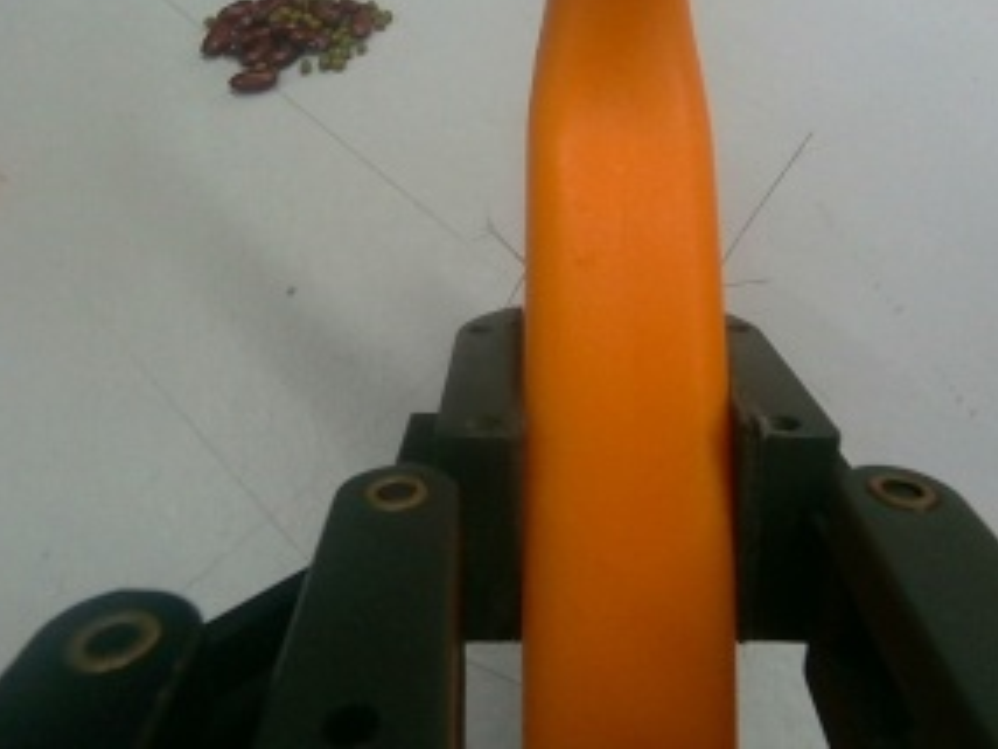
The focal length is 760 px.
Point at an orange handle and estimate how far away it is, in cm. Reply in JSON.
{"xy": [632, 617], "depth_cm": 7.6}
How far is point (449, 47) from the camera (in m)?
0.28
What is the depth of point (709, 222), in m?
0.09
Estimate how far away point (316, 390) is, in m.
0.21
